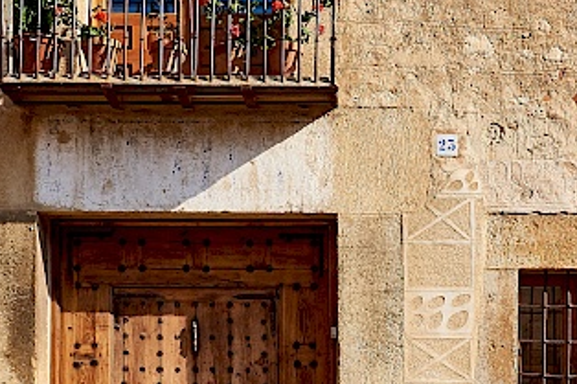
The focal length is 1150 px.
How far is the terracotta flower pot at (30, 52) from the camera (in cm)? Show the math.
Edges: (31, 33), (31, 76)
True size ≈ 21.4 cm
Apparent size = 76 − 33 = 43 px
Depth = focal length × true size ÷ apparent size = 1150 × 21.4 ÷ 43 = 572.3 cm
